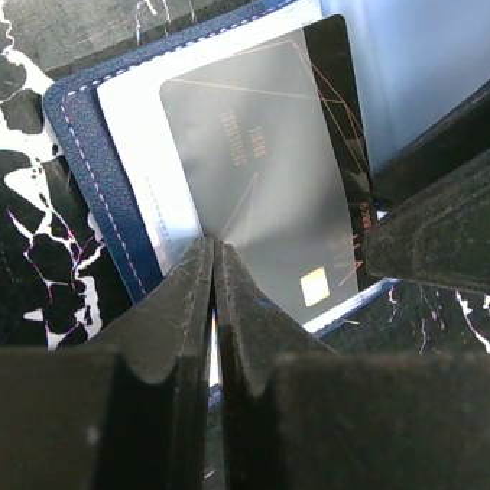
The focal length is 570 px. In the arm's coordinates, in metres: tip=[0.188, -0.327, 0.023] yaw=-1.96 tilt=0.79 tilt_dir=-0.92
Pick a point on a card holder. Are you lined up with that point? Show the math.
Card holder: pixel (437, 7)
Spot straight below the gripper: (212, 255)
Offset right in the picture ≈ 0.074 m
Offset up in the picture ≈ 0.066 m
Picture right, in the arm's axes = (cos(yaw), sin(yaw)) = (cos(-1.96), sin(-1.96)) = (-0.379, -0.925)
Picture up, in the arm's axes = (-sin(yaw), cos(yaw)) = (0.925, -0.379)
Move = offset right × picture right + offset up × picture up = 0.074 × (-0.379, -0.925) + 0.066 × (0.925, -0.379) = (0.033, -0.093) m
Target = tip + move = (0.188, -0.327) + (0.033, -0.093) = (0.221, -0.420) m
Distance to move = √(0.033² + (-0.093)²) = 0.099 m
Lined up (within 0.02 m)? 0.099 ≥ 0.02, so no
